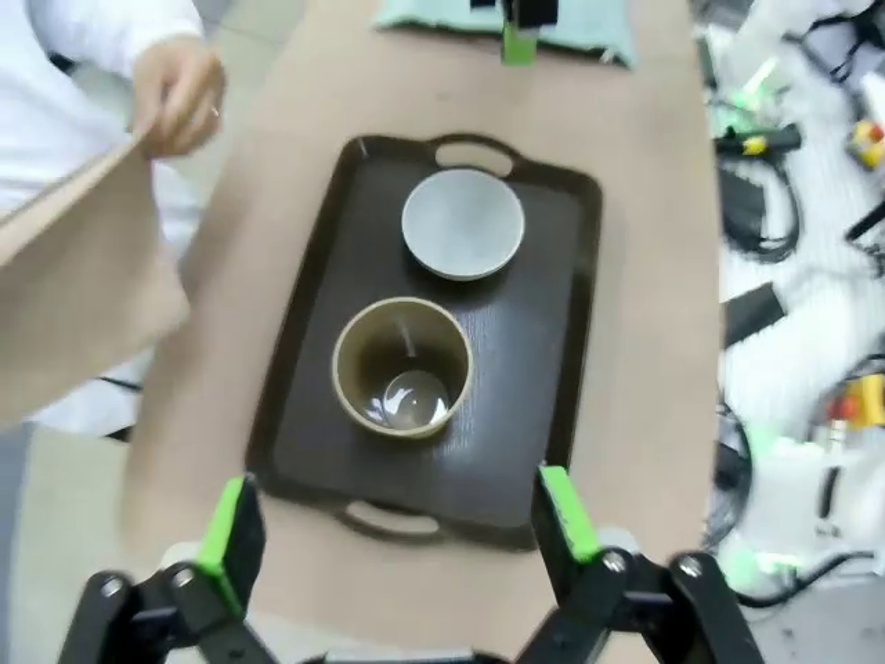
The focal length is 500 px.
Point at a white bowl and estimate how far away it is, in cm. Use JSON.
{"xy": [462, 215], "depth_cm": 49.8}
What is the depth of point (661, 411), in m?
0.464
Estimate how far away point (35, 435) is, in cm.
139.7
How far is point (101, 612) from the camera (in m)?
0.072
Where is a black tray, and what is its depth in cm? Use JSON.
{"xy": [465, 477], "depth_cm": 44.6}
